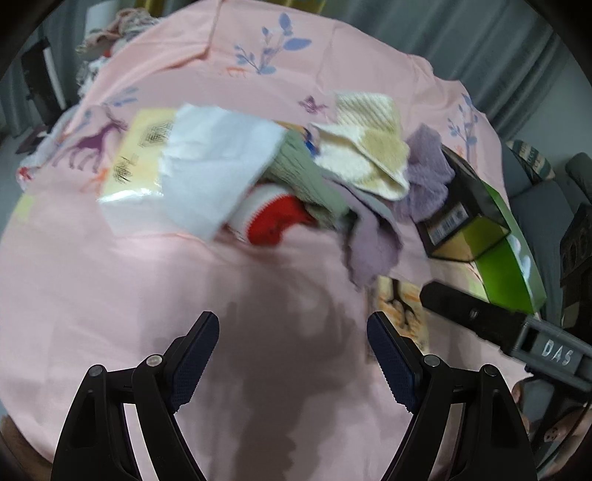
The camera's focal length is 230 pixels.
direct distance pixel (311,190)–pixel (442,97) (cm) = 64.1
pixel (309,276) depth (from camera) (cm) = 18.1
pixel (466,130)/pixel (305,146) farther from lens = pixel (466,130)
